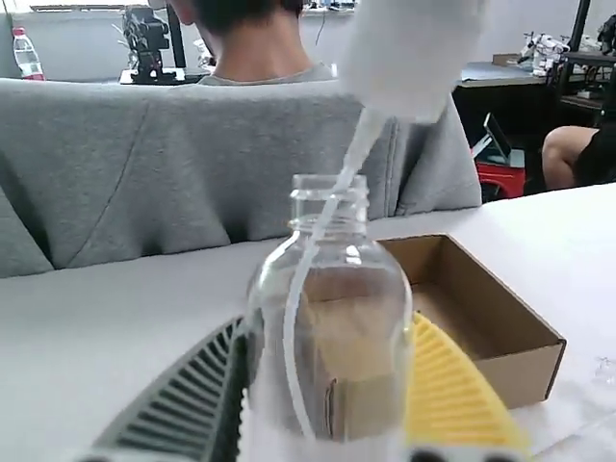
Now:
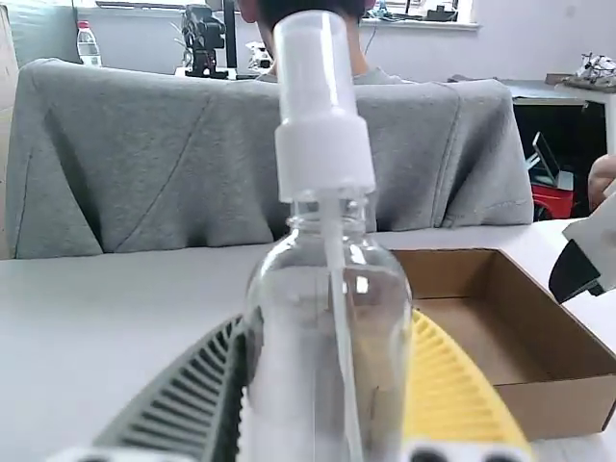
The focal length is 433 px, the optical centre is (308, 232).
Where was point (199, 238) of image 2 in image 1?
[153, 246]
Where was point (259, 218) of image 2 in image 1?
[213, 222]
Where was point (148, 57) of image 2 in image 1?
[93, 60]
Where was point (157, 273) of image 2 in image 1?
[112, 287]
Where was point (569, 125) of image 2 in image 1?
[517, 104]
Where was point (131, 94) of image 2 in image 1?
[66, 107]
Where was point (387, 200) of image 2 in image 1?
hidden
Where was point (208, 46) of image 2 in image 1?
[152, 47]
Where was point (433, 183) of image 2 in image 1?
[383, 174]
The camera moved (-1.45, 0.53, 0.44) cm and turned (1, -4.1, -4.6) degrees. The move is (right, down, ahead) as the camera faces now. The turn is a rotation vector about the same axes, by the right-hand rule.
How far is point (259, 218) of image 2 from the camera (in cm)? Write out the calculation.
Same point in image 1: (213, 222)
Lens distortion: small
Corrected for the turn = (213, 222) rotated by (-1, 4.1, 4.6) degrees = (246, 223)
Disparity in x = 246 − 259 = -13 px
Pixels from centre = 246 − 308 = -62 px
Depth = (focal length × move right − pixels from centre × move ahead) ÷ disparity = (433 × (-1.45) − (-62) × 0.44) ÷ (-13) = (-627.85 − (-27.28)) ÷ (-13) = -600.57 ÷ (-13) = 46.2 cm
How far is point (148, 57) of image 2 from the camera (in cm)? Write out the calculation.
Same point in image 1: (93, 60)
Lens distortion: small
Corrected for the turn = (93, 60) rotated by (-1, 4.1, 4.6) degrees = (145, 59)
Disparity in x = 145 − 148 = -3 px, too small to triangulate
Estimated depth ≈ 185.0 cm
